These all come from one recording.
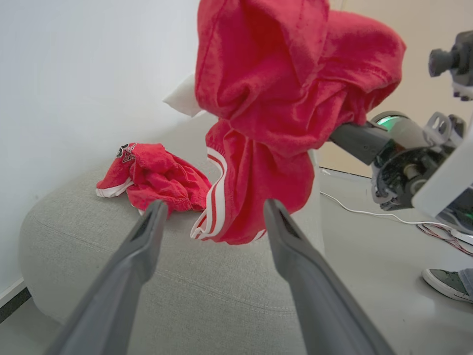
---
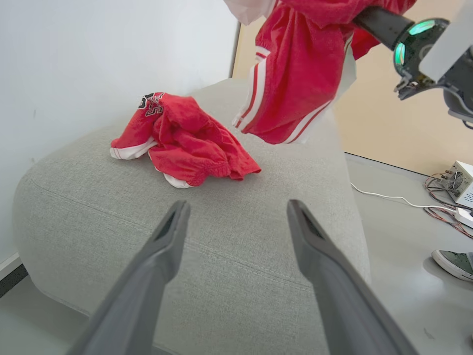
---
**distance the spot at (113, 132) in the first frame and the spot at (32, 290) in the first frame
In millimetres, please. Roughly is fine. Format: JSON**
{"value_mm": 480}

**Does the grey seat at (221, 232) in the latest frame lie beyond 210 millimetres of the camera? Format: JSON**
{"value": true}

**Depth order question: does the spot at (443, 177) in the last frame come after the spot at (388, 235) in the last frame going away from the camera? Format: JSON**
{"value": true}

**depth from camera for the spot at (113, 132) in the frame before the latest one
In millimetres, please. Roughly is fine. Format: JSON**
{"value_mm": 726}

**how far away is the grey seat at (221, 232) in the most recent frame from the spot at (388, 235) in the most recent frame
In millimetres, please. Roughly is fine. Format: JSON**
{"value_mm": 817}

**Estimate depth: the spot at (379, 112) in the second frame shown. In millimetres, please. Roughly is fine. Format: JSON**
{"value_mm": 1268}

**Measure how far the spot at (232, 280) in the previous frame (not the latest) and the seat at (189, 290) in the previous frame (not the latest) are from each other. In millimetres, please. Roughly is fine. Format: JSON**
{"value_mm": 61}

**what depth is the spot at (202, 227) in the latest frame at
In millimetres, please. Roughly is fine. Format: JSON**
{"value_mm": 303}

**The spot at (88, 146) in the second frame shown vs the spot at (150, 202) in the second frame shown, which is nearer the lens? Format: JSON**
{"value": "spot at (150, 202) in the second frame shown"}

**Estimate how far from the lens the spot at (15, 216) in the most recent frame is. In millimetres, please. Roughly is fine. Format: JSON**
{"value_mm": 345}

